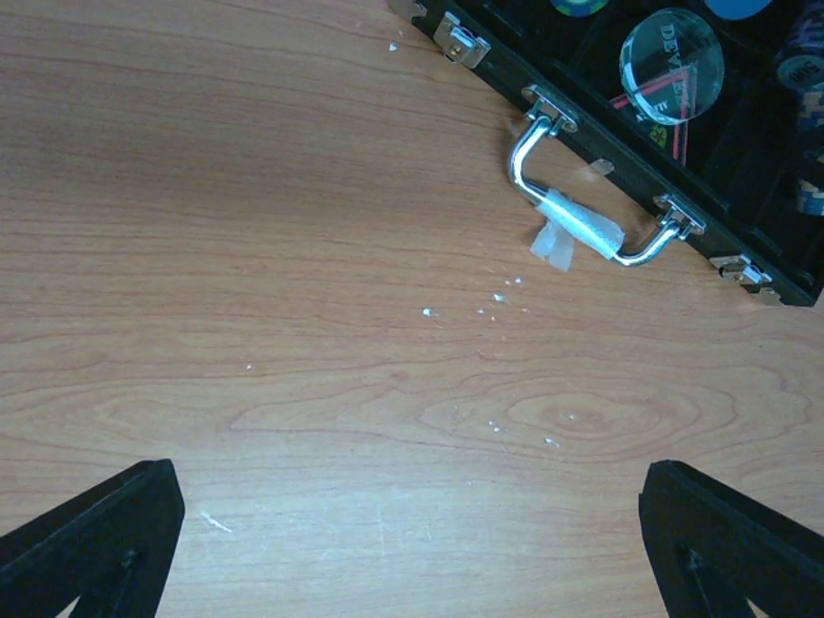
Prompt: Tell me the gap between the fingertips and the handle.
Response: ~0.248 metres

